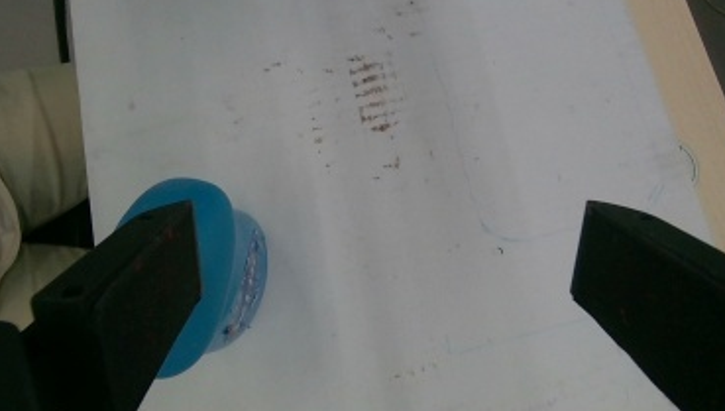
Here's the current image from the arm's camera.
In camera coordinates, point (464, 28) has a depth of 39.1cm.
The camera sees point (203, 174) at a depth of 33.9cm.
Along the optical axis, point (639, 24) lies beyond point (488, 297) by 6.8cm.
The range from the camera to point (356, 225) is 34.7cm.
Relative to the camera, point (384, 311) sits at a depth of 33.7cm.
